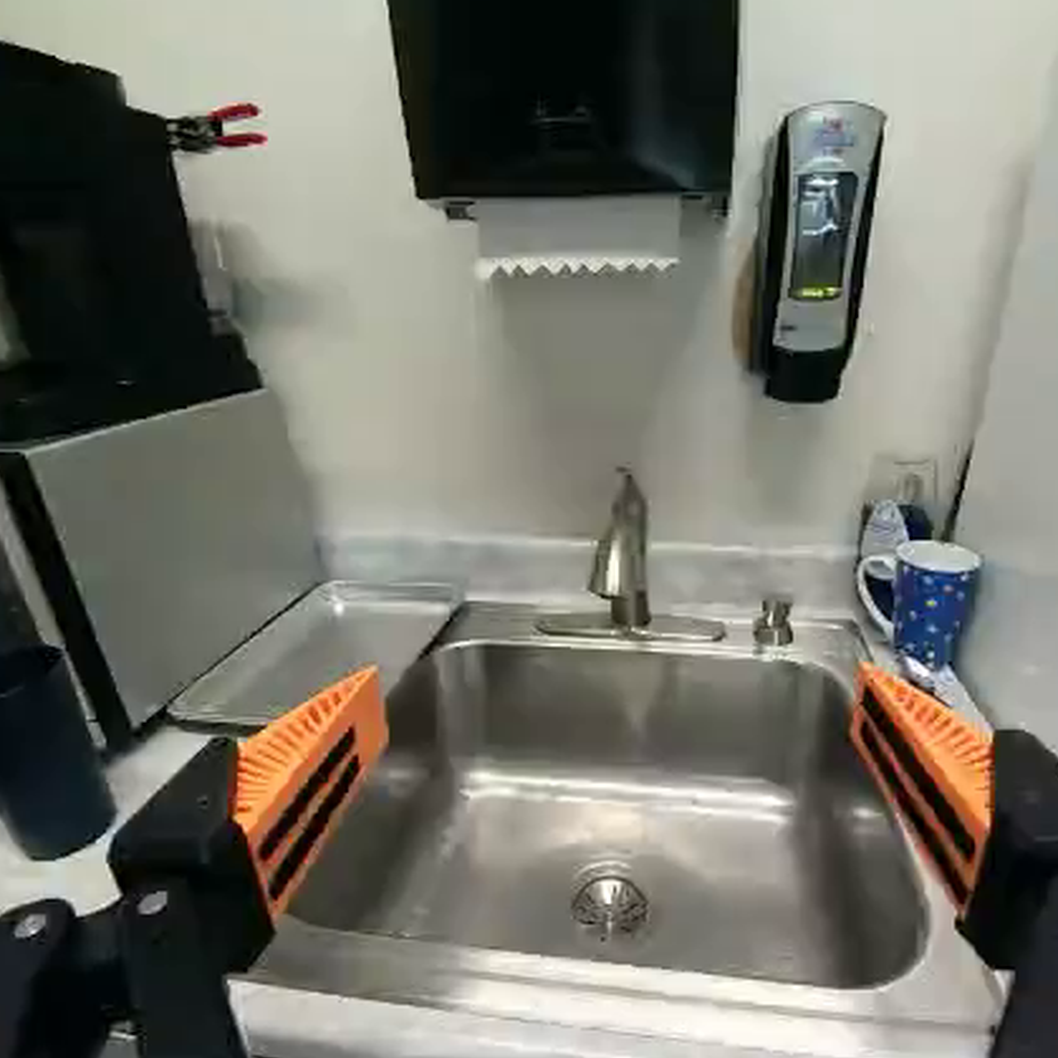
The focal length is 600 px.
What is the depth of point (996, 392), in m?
0.688
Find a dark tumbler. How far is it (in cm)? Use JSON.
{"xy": [31, 748], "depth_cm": 46.6}
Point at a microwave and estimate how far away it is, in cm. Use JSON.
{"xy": [165, 546], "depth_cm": 63.7}
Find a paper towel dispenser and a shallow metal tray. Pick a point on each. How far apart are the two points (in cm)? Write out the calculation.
Paper towel dispenser: at (569, 64), depth ≈ 49.6 cm
Shallow metal tray: at (319, 647), depth ≈ 80.2 cm
Offset across the image ≈ 64.4 cm
Depth offset = 80.2 - 49.6 = 30.6 cm
Straight-line distance = sqrt(offset across the image^2 + depth offset^2) = sqrt(64.4^2 + 30.6^2) = 71.3 cm
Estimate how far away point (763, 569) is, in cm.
87.0
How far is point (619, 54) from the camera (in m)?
0.490
